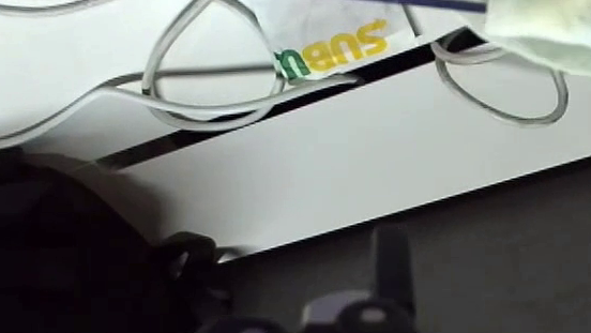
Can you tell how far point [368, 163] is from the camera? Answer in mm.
765 millimeters
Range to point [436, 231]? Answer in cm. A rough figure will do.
78 centimeters
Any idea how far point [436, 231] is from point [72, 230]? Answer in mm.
359 millimeters
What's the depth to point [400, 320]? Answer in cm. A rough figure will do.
12 centimeters
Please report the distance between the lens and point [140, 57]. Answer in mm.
713 millimeters
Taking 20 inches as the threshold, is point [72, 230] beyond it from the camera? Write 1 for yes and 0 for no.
1
